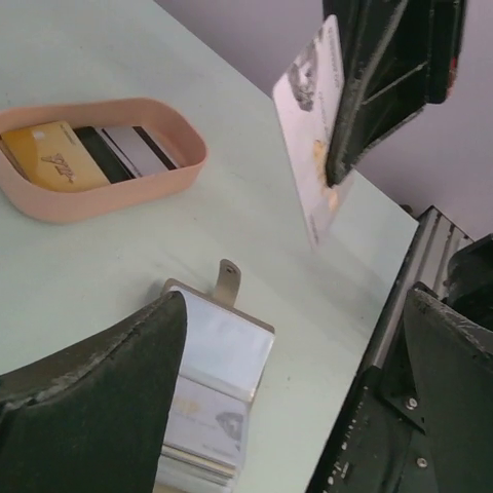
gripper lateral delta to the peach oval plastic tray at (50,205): left 19.0 centimetres
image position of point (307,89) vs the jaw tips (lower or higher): higher
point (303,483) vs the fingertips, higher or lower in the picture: lower
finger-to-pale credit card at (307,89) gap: 7.5 centimetres
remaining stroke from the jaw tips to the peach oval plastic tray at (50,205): 16.0 centimetres
